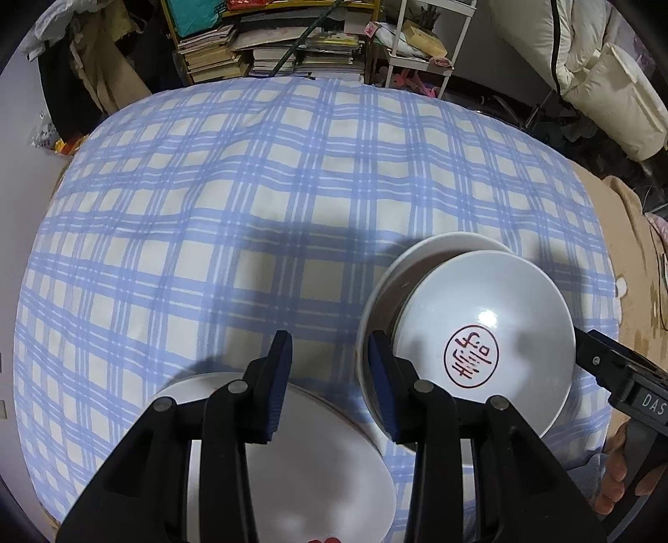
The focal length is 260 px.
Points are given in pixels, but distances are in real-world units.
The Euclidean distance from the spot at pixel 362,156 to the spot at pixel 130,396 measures 30.0cm.
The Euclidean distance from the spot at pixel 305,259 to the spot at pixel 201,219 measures 9.2cm.
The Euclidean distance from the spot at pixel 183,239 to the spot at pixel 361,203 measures 14.8cm.
